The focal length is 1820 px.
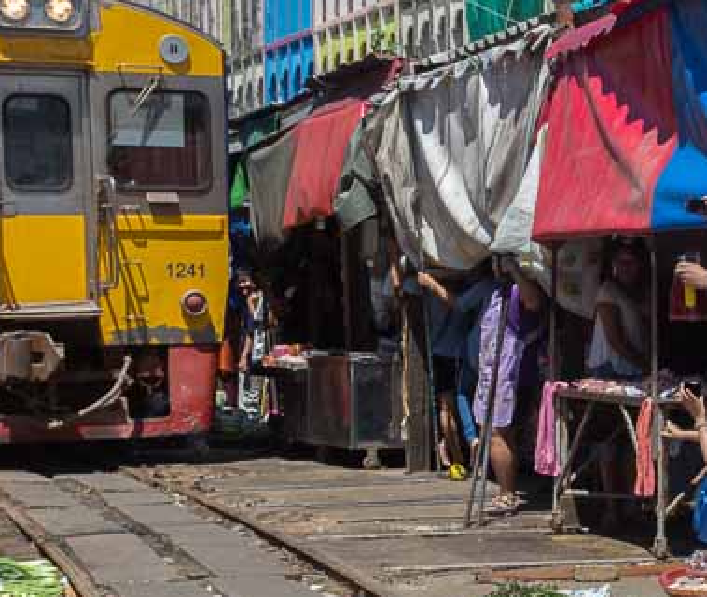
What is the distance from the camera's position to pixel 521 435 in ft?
42.6

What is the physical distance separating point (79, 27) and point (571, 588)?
8.14 meters

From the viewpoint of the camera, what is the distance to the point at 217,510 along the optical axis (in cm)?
1238

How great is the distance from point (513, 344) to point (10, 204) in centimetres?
507

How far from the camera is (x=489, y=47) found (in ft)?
41.1

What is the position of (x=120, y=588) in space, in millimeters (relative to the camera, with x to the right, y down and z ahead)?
(-1195, 1487, 9329)

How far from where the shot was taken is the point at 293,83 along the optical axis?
31.8 m

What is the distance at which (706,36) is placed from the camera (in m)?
9.00

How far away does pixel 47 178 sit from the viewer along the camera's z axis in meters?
15.1

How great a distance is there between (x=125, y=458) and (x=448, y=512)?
5.69 m

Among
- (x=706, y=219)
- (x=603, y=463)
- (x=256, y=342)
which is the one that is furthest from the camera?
(x=256, y=342)

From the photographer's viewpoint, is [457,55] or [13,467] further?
[13,467]

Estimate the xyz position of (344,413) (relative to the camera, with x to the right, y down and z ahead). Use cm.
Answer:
(-8, 94, 1497)

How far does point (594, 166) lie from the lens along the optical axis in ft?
33.7

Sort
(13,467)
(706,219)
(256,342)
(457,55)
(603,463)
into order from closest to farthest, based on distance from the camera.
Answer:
(706,219) → (603,463) → (457,55) → (13,467) → (256,342)

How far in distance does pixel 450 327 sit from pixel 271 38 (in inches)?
777

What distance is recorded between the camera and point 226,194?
51.8 ft

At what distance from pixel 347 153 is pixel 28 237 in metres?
2.70

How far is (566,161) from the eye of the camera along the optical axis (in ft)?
35.0

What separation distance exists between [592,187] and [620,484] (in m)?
1.94

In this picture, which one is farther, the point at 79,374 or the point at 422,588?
the point at 79,374

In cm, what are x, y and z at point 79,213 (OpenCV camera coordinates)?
(-227, -70, 1505)

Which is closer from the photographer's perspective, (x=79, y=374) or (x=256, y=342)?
(x=79, y=374)
